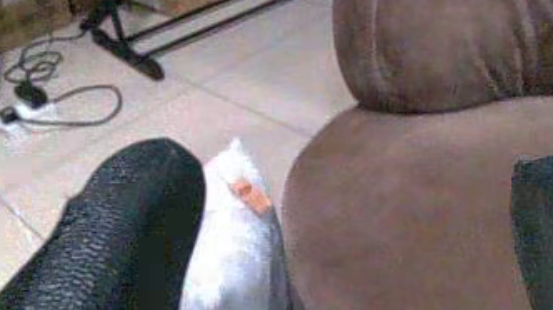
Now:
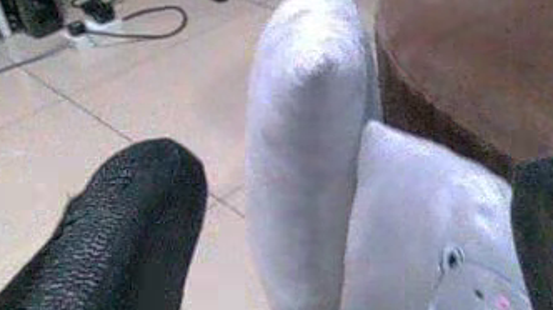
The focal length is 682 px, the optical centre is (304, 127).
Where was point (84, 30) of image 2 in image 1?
[16, 118]
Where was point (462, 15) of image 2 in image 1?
[355, 239]
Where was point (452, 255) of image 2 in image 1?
out of view
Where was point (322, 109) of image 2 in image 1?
out of view
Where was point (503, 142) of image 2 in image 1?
out of view
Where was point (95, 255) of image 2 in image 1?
on the gripper
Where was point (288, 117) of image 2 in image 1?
out of view
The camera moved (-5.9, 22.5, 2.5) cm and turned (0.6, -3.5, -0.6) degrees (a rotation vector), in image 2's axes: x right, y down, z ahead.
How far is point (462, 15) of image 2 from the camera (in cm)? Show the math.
Match in image 1: (355, 239)
Lens distortion: small
Corrected for the turn = (355, 239) rotated by (-0.6, 3.5, 0.6) degrees = (396, 248)
Disparity in y = 248 - 15 = 233 px
Pixels from centre = 248 - 127 = 121 px
Depth = (focal length * move down - pixels from centre * move ahead) / disparity = (682 * 22.5 - 121 * 2.5) / 233 = (15345 - 302.5) / 233 = 15042.5 / 233 = 64.6 cm
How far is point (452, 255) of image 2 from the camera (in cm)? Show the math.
Match in image 1: out of view, so can't triangulate
Depth by eye: about 45.3 cm
